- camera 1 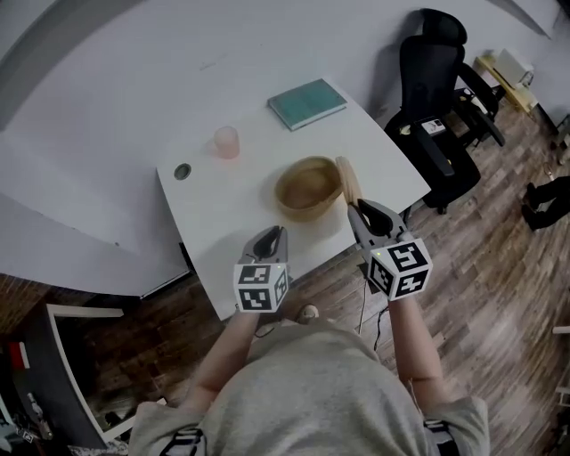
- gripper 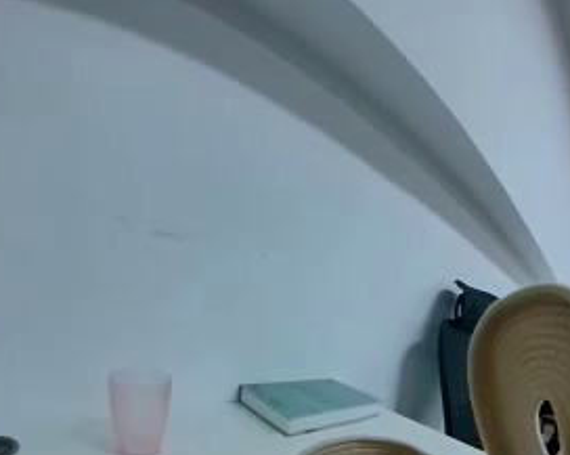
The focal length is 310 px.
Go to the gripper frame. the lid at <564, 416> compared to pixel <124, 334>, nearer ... the lid at <564, 416>
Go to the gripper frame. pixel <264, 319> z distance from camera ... 63.0 centimeters
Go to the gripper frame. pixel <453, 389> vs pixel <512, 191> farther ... pixel <512, 191>
